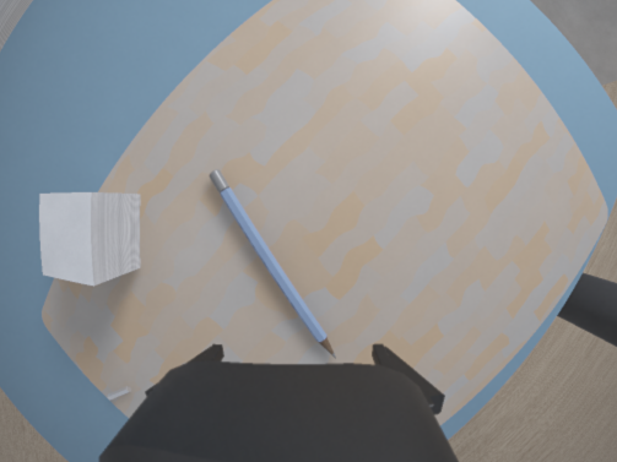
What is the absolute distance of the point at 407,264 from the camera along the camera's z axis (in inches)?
6.89

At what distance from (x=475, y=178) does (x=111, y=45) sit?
29.7 centimetres

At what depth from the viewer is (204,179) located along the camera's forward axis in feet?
0.57

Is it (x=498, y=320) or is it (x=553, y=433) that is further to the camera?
(x=553, y=433)

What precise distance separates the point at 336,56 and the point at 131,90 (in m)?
0.15

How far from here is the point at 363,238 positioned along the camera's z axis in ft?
0.57

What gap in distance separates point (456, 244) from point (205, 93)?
7.56 inches

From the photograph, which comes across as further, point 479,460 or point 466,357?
point 479,460

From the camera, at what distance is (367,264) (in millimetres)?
175

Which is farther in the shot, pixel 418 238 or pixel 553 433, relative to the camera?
pixel 553 433

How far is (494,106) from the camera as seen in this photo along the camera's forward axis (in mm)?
164

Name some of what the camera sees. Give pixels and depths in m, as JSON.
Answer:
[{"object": "pencil", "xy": [269, 259], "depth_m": 0.169}, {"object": "cube", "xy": [88, 235], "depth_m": 0.126}]

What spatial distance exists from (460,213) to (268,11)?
0.19 metres

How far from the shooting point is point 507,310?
6.94 inches

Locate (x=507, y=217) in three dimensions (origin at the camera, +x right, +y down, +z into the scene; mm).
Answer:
(139, -11, 171)

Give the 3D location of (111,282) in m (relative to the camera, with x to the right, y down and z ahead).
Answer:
(-0.148, 0.037, 0.181)

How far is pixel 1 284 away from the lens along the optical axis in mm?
188

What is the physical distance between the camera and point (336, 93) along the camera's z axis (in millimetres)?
167
